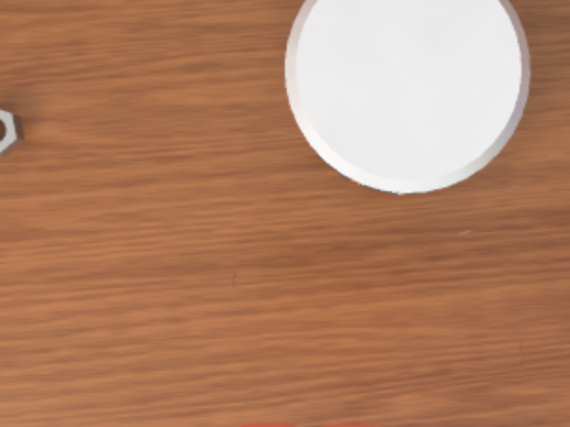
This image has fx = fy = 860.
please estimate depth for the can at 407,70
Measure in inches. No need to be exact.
11 in
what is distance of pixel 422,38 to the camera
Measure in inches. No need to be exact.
11 in
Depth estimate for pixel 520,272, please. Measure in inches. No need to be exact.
13 in
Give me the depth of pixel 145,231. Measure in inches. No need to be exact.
13 in
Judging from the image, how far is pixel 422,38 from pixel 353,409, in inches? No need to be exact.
6 in
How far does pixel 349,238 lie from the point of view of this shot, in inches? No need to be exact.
13 in
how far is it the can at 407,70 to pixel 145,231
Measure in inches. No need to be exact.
5 in
